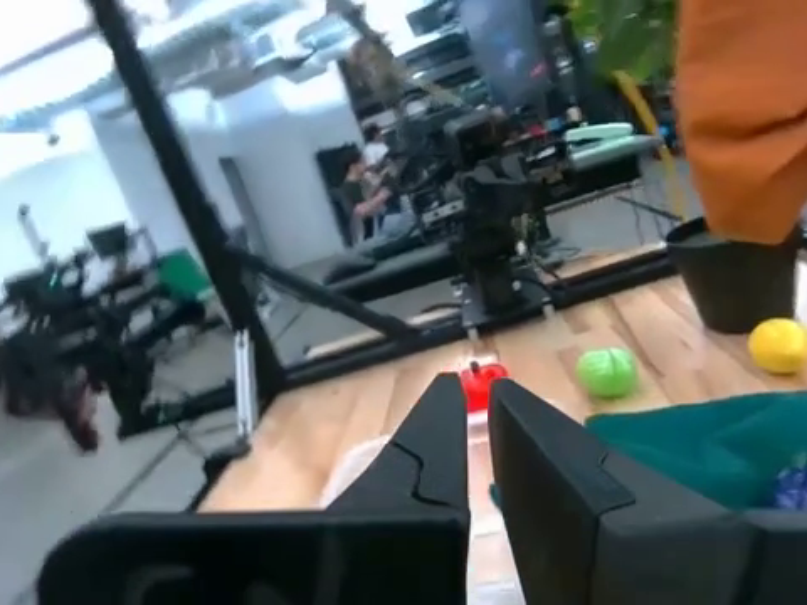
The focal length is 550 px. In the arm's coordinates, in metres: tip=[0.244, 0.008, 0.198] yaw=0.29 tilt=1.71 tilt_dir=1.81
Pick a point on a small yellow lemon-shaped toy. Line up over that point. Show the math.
Small yellow lemon-shaped toy: at (780, 338)
Going straight down, the gripper lands: below the image
Gap right in the image ≈ 0.238 m
Gap up in the image ≈ 0.310 m
Image right, in the arm's axes = (cos(yaw), sin(yaw)) = (cos(0.29), sin(0.29)) = (0.958, 0.286)
Image up, in the arm's axes = (-sin(yaw), cos(yaw)) = (-0.286, 0.958)
Move = gap right * image right + gap up * image up = 0.238 * (0.958, 0.286) + 0.310 * (-0.286, 0.958) = (0.139, 0.365) m
Target = tip + move = (0.244, 0.008) + (0.139, 0.365) = (0.383, 0.373) m
Distance to move = sqrt(0.139^2 + 0.365^2) = 0.391 m
Lined up already (within 0.02 m)? 0.391 >= 0.02, so no
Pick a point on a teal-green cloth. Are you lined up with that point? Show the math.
Teal-green cloth: at (720, 444)
Going straight down, the gripper lands: below the image
Gap right in the image ≈ 0.132 m
Gap up in the image ≈ 0.213 m
Image right, in the arm's axes = (cos(yaw), sin(yaw)) = (cos(0.29), sin(0.29)) = (0.958, 0.286)
Image up, in the arm's axes = (-sin(yaw), cos(yaw)) = (-0.286, 0.958)
Move = gap right * image right + gap up * image up = 0.132 * (0.958, 0.286) + 0.213 * (-0.286, 0.958) = (0.066, 0.242) m
Target = tip + move = (0.244, 0.008) + (0.066, 0.242) = (0.310, 0.250) m
Distance to move = sqrt(0.066^2 + 0.242^2) = 0.251 m
Lined up (within 0.02 m)? 0.251 >= 0.02, so no
